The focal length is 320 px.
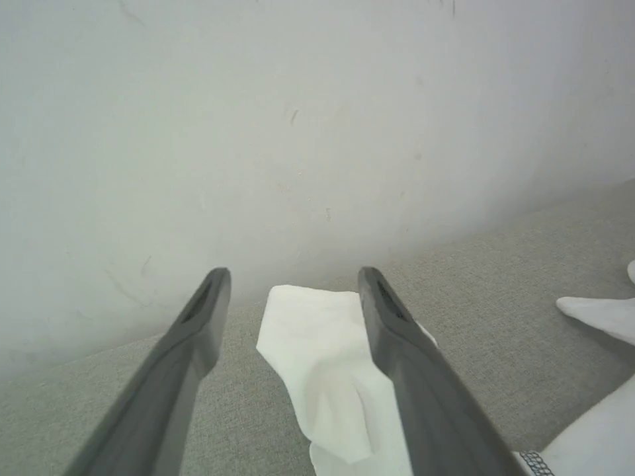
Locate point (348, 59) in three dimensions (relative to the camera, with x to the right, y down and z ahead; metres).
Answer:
(0.030, -0.176, 0.325)

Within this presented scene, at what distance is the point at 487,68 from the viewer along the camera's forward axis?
379 millimetres

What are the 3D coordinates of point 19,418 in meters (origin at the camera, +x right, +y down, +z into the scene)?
(-0.214, 0.130, 0.210)

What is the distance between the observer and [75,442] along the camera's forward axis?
191mm

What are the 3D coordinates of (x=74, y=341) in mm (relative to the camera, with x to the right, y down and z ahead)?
(-317, 135, 398)

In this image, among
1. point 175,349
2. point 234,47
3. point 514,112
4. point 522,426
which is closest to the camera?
point 175,349

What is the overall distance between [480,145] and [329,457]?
419mm

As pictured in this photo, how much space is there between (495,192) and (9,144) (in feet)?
1.913

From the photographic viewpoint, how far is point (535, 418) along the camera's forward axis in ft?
0.580

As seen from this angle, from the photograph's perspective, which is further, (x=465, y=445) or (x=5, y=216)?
(x=5, y=216)

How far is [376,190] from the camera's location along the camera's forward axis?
16.56 inches

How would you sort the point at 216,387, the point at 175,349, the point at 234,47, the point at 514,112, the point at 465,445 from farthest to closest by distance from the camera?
the point at 514,112, the point at 234,47, the point at 216,387, the point at 175,349, the point at 465,445

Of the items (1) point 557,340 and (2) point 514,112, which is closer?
(1) point 557,340

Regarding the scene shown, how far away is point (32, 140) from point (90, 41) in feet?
0.334

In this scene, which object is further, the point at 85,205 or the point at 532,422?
the point at 85,205

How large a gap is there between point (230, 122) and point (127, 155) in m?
0.103

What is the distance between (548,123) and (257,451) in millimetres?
530

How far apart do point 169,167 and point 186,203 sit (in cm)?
4.3

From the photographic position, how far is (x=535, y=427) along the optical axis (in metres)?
0.173

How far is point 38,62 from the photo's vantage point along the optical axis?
0.246 meters

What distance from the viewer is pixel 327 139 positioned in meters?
0.362

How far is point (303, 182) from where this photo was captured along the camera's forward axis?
1.254ft

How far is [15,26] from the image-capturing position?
0.230m
